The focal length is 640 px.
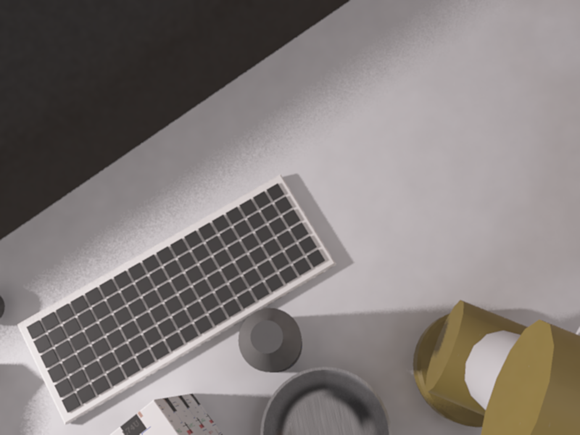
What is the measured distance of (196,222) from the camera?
77.0 centimetres

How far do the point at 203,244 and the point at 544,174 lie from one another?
426 mm

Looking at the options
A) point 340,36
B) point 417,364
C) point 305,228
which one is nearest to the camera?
point 417,364

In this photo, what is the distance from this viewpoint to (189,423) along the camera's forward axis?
23.81 inches

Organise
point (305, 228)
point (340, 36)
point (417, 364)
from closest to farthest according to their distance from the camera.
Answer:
1. point (417, 364)
2. point (305, 228)
3. point (340, 36)

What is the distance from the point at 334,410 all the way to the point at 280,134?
341 mm

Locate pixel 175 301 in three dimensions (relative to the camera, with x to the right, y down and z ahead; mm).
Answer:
(-134, 98, 743)

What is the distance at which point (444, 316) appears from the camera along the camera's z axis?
2.349 feet

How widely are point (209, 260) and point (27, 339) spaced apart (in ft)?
0.751

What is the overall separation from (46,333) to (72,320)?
0.034 m

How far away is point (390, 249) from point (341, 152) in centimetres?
13.6

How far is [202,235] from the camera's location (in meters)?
0.761

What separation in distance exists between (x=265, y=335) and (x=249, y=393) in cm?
17.7

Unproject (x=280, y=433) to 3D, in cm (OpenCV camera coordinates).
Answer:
(-1.0, 24.2, 71.1)

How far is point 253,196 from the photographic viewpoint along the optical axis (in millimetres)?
774

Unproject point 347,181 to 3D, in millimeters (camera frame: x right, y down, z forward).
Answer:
(72, -45, 790)

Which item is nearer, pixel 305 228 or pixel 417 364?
pixel 417 364

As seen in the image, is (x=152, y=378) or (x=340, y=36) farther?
(x=340, y=36)

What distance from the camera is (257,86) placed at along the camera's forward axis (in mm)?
824

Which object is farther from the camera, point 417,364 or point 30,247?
point 30,247

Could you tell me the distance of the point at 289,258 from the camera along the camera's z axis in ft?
2.466

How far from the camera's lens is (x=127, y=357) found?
729 mm

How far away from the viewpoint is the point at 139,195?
0.793 metres
